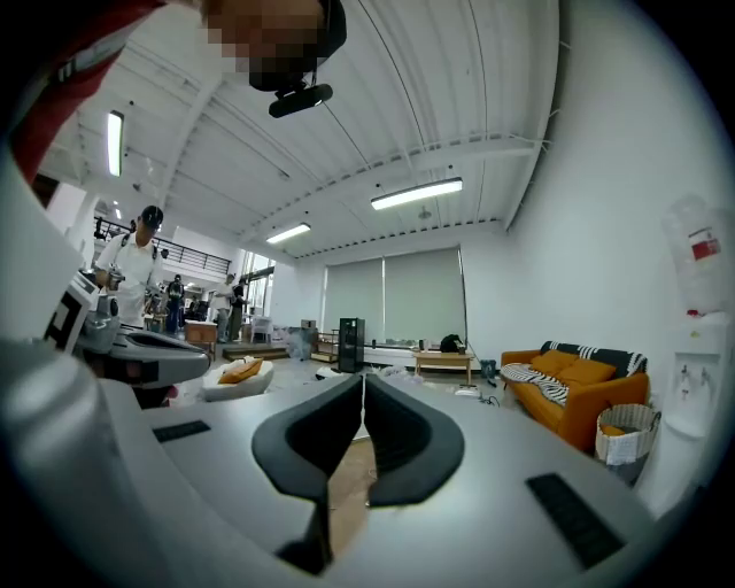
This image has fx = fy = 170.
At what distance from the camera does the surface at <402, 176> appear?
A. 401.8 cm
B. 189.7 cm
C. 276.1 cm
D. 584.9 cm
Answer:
B. 189.7 cm
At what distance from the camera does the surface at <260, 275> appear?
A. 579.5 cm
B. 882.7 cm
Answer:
A. 579.5 cm
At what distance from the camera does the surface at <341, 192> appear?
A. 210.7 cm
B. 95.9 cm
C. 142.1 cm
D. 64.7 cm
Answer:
A. 210.7 cm
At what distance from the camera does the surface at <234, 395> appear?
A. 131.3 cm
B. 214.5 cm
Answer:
A. 131.3 cm
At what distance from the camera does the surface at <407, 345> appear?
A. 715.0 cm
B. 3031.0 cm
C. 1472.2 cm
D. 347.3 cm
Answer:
D. 347.3 cm
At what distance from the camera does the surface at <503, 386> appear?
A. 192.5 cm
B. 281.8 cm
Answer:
A. 192.5 cm
